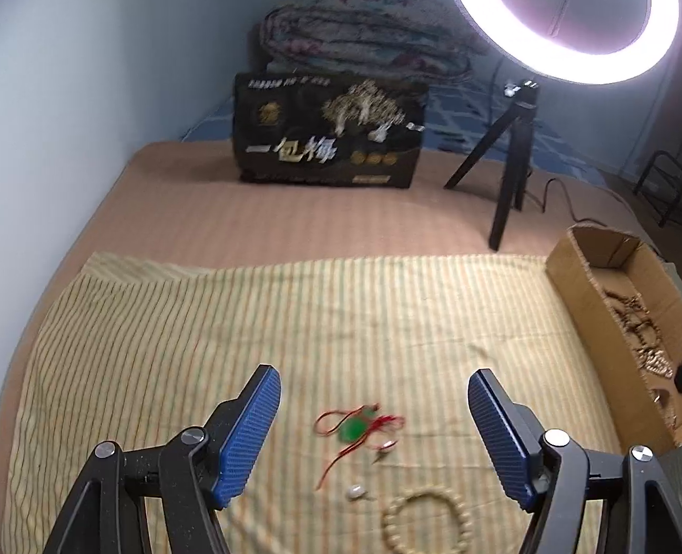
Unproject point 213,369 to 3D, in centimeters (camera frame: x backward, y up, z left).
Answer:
(-23.0, -7.0, 10.0)

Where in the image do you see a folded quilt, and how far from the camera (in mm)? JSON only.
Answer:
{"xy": [365, 30], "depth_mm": 799}

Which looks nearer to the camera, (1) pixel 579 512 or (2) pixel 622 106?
(1) pixel 579 512

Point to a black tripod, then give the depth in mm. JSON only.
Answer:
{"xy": [512, 167], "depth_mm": 315}

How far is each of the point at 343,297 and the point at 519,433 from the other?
0.728 ft

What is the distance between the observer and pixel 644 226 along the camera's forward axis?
42.53 inches

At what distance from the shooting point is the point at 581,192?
485mm

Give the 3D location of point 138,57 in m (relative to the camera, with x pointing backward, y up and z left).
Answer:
(-0.364, 0.363, 0.346)

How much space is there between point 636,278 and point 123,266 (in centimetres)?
63.0

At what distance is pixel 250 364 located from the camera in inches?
9.31

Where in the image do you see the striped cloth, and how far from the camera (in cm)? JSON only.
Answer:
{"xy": [213, 335], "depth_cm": 25.1}

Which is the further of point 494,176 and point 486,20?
point 494,176

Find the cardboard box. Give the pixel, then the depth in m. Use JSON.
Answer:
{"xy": [589, 319], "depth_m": 0.242}

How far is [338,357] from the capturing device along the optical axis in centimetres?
24.7

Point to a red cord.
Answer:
(383, 424)

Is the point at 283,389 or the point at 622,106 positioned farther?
the point at 622,106

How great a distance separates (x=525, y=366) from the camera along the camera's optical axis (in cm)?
24.1

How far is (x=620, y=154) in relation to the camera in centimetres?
137.4

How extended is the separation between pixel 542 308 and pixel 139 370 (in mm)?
381

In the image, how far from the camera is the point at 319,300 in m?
0.281

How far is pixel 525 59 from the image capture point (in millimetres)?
237

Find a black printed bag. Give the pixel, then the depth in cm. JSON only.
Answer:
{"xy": [328, 130], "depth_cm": 36.4}

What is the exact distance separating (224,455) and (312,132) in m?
0.368
